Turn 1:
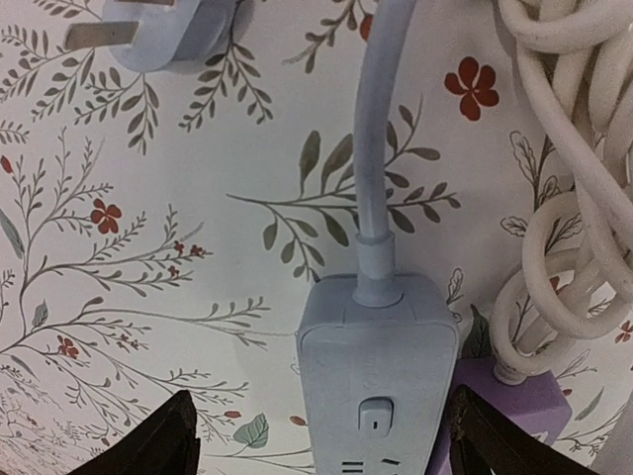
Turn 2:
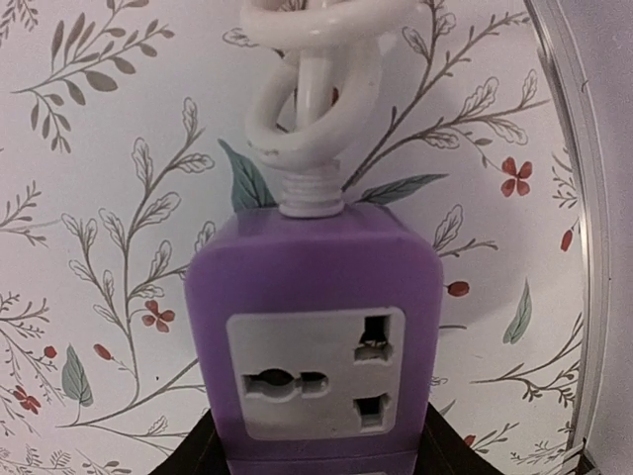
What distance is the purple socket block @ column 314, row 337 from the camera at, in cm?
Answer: ~6.0 cm
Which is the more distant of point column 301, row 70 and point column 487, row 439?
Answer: point column 487, row 439
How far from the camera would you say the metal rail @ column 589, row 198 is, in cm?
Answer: ~10.2 cm
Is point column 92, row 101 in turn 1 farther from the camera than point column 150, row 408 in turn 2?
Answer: no
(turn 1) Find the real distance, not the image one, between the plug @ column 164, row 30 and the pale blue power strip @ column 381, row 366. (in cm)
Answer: ~10.1 cm
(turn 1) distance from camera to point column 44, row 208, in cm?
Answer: ~10.7 cm
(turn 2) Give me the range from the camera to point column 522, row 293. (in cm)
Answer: ~10.8 cm
